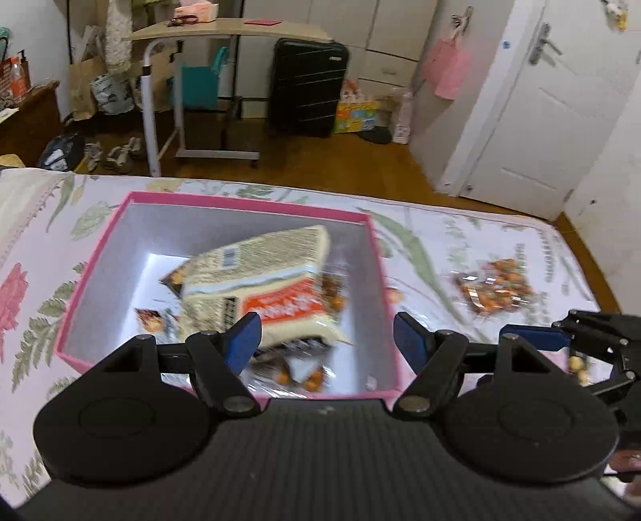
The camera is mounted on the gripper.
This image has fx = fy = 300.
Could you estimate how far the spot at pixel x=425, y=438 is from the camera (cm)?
4.9
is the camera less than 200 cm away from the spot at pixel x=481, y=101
Yes
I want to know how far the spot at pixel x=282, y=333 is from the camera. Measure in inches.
9.3
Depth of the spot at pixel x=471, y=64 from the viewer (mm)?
1052
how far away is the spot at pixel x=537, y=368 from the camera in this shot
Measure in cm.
6.9
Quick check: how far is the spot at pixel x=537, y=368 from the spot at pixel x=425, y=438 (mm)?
49
